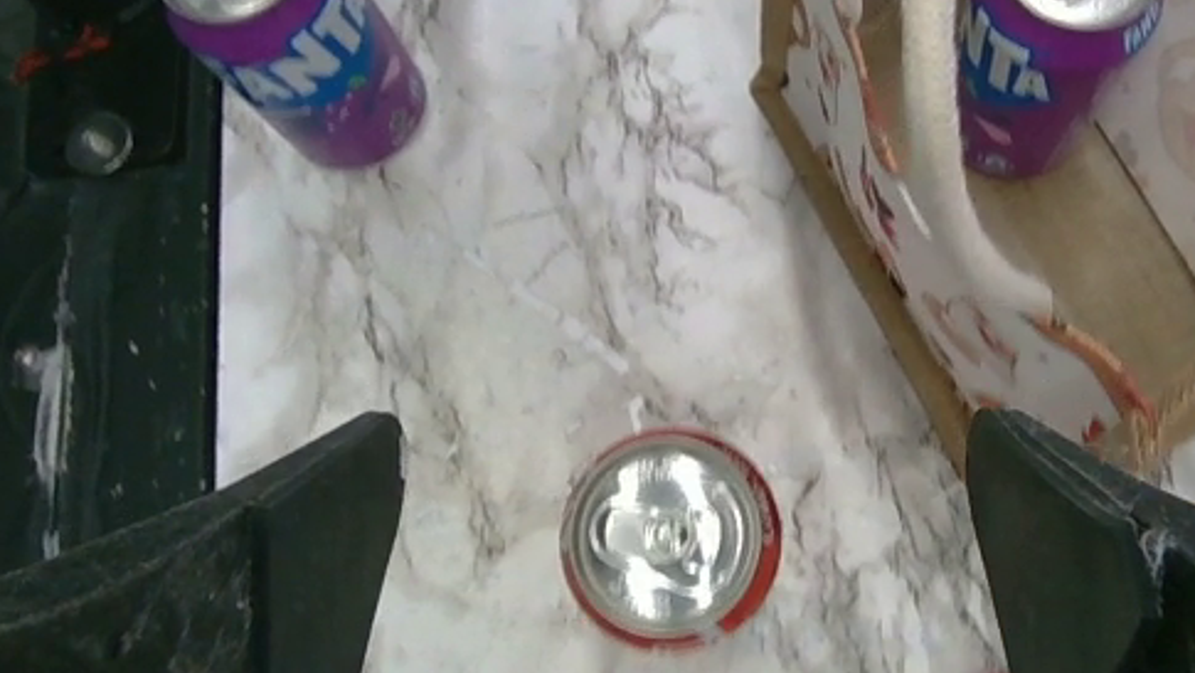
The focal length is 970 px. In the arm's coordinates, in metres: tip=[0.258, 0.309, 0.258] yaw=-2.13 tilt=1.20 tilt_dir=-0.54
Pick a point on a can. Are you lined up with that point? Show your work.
Can: pixel (267, 1)
Where the gripper would land, going straight down: (712, 516)
Error right in the image ≈ -0.151 m
Error up in the image ≈ 0.173 m
Image right, in the arm's axes = (cos(yaw), sin(yaw)) = (cos(-2.13), sin(-2.13)) = (-0.531, -0.848)
Image up, in the arm's axes = (-sin(yaw), cos(yaw)) = (0.848, -0.531)
Move = error right * image right + error up * image up = -0.151 * (-0.531, -0.848) + 0.173 * (0.848, -0.531) = (0.227, 0.036) m
Target = tip + move = (0.258, 0.309) + (0.227, 0.036) = (0.485, 0.345) m
Length of the move = sqrt(0.227^2 + 0.036^2) = 0.230 m
Lined up (within 0.02 m)? 0.230 >= 0.02, so no
